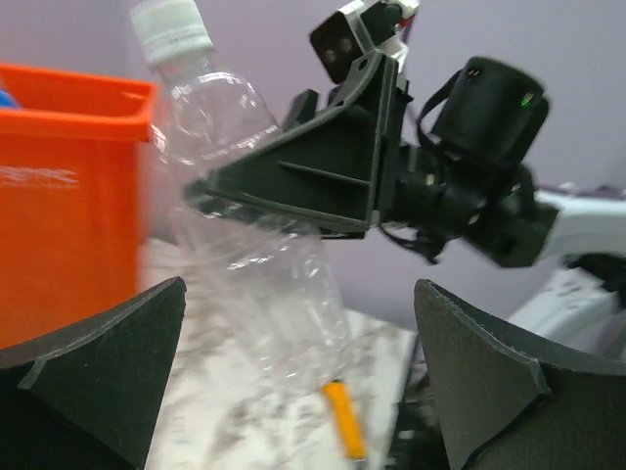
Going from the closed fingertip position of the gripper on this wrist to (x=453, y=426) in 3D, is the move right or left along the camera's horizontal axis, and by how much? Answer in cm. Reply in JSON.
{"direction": "right", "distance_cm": 4.5}

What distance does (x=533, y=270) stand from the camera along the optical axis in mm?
694

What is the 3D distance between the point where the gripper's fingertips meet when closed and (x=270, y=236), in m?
0.050

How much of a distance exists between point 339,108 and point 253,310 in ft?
0.376

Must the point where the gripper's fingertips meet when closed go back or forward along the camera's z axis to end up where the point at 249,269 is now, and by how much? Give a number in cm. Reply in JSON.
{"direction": "forward", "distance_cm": 4.7}

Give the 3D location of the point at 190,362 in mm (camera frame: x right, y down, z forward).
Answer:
(-199, 194, 602)

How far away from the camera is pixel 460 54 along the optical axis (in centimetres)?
59.9

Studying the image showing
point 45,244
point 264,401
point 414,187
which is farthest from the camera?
point 264,401

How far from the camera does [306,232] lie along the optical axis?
20.0cm

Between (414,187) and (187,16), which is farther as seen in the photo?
(414,187)

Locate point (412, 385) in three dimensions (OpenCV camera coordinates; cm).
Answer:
(12.7, 19.1, 50.3)

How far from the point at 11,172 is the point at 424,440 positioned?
0.552m

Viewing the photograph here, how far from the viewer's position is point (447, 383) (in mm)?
112

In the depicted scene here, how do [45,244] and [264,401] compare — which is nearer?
[45,244]

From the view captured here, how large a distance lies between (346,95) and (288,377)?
0.522 feet

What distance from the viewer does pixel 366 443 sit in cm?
53.5

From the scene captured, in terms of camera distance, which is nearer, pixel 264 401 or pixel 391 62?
pixel 391 62

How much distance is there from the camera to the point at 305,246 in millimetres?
202

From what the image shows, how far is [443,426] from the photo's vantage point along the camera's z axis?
11.6 cm

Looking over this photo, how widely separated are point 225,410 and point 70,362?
1.685ft

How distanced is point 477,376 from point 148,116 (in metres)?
0.432

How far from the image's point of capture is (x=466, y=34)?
58.6 cm

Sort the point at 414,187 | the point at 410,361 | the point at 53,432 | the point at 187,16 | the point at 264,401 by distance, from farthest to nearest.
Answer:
the point at 410,361 > the point at 264,401 > the point at 414,187 > the point at 187,16 > the point at 53,432

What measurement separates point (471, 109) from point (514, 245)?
11.2 centimetres

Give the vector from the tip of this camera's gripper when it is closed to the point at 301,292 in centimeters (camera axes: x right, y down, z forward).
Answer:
(-0.1, 0.9, 5.7)

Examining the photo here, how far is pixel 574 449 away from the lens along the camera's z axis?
0.202 feet

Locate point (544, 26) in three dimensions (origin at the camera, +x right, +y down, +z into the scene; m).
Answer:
(0.330, -0.308, 0.548)
